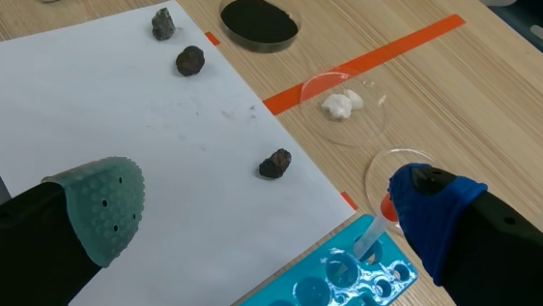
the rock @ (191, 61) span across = 28 mm
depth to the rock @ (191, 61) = 348 mm
